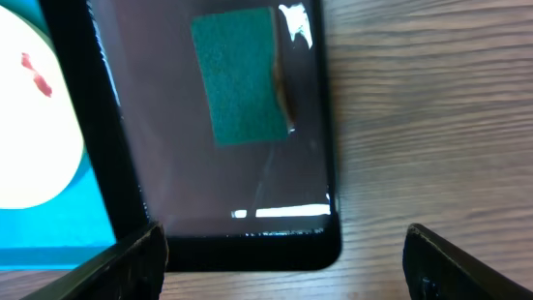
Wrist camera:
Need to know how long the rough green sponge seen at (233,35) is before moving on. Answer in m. 0.089
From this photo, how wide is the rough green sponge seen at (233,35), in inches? 1.9
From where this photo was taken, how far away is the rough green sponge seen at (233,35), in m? 0.207
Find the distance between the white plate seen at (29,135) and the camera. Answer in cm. 27.8
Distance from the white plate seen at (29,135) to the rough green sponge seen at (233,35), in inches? 8.6
